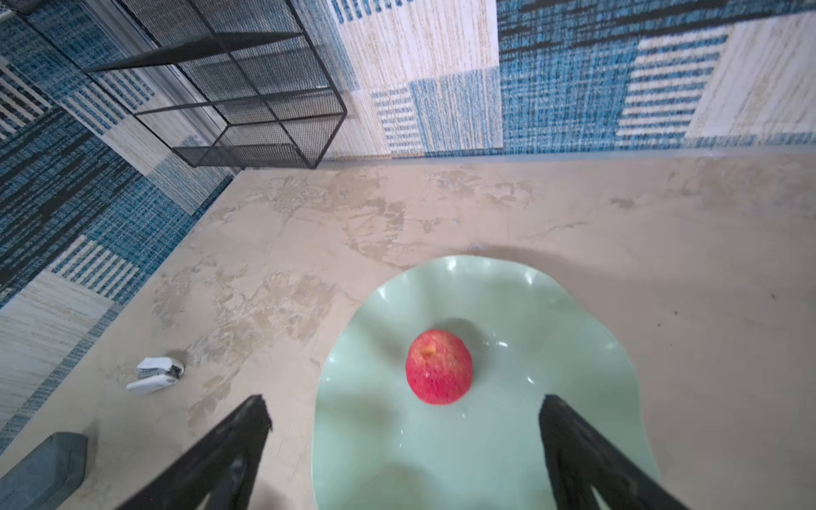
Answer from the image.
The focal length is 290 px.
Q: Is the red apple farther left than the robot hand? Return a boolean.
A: False
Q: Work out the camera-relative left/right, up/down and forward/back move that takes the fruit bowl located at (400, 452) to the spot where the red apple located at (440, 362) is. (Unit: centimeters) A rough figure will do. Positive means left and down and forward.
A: (-3, -8, -1)
